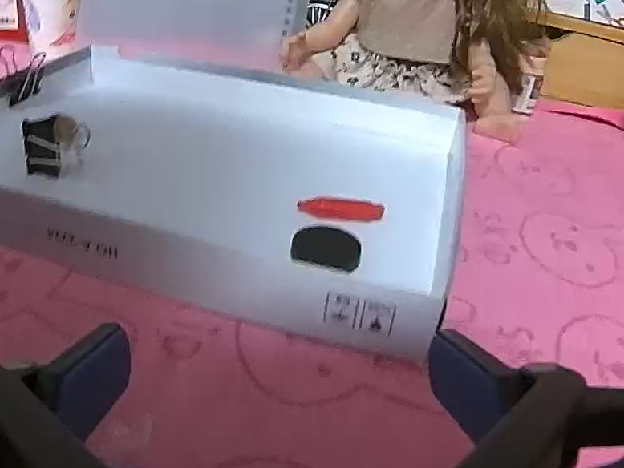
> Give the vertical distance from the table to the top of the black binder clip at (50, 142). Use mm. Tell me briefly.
It reaches 33 mm.
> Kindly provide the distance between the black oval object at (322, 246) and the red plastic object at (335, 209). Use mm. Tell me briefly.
Around 37 mm, point to point.
